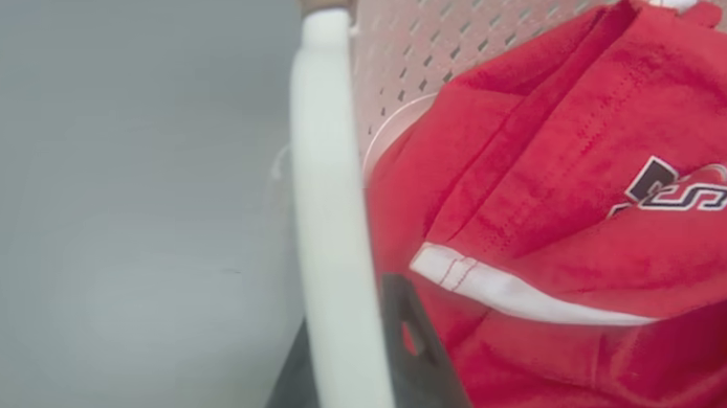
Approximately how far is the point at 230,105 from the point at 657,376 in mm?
202

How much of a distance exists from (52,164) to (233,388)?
0.13m

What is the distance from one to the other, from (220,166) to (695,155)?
0.19 metres

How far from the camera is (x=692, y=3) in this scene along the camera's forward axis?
7.81 inches

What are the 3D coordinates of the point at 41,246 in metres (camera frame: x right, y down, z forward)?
(-0.139, 0.019, 0.223)

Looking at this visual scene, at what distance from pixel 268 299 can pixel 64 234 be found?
0.304 ft

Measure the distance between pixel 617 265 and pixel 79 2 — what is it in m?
0.25

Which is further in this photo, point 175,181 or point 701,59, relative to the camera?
point 175,181

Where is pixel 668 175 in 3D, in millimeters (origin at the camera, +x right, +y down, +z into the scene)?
(105, -10, 175)

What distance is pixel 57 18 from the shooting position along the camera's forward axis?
0.777ft

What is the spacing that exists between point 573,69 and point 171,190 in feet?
0.56

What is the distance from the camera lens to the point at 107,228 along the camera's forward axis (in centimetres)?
22.7

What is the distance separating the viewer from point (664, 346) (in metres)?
0.16

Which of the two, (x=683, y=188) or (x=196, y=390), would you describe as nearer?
(x=683, y=188)

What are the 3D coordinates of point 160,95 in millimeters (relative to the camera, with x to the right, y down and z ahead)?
(-90, -48, 237)

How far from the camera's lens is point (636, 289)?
160 mm

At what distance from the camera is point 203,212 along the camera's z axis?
232mm

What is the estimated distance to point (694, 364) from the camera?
15.8 centimetres

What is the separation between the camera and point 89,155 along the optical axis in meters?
0.23

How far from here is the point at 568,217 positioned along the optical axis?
177 mm

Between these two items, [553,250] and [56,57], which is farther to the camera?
[56,57]
